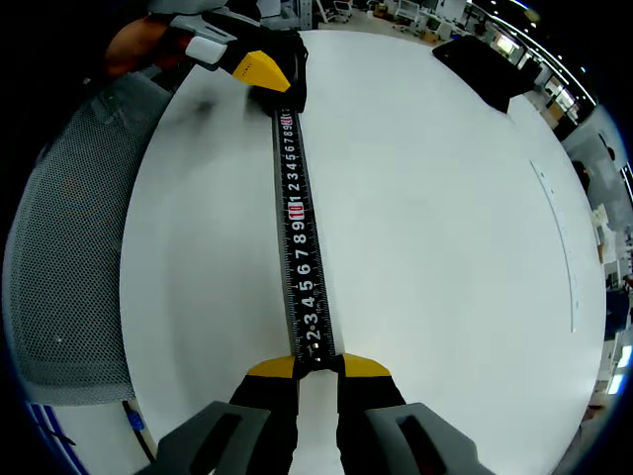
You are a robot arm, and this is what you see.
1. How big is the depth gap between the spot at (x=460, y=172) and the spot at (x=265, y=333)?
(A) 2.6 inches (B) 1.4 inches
B
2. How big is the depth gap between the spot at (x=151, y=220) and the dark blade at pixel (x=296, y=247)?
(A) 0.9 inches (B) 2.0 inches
A
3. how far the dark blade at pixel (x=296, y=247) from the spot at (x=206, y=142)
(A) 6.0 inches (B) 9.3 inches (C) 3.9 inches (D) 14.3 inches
A
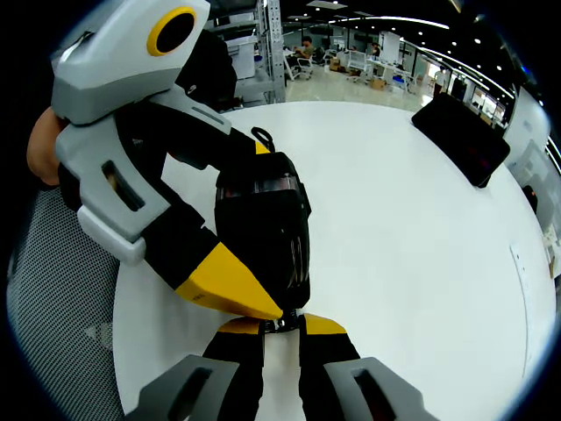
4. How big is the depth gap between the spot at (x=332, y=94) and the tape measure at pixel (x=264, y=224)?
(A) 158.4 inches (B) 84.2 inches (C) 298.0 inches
B
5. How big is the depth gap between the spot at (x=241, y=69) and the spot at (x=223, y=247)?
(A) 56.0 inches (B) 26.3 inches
B
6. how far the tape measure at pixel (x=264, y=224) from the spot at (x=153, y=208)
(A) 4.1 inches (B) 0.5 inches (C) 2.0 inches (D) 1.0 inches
C
